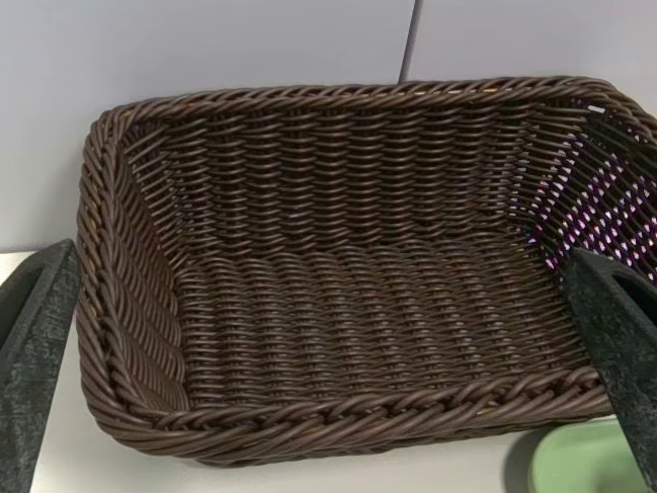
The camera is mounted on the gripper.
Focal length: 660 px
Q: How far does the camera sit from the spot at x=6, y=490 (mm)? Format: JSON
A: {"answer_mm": 79}
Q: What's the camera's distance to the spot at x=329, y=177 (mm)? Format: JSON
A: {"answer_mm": 379}
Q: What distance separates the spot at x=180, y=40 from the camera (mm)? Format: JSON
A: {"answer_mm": 324}
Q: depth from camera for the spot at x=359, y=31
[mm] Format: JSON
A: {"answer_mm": 342}
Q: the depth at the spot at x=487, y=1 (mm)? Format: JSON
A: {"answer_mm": 346}
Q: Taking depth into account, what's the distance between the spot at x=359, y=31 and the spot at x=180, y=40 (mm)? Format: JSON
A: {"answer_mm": 91}
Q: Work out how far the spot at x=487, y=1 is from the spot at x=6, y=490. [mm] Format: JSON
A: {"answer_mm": 332}
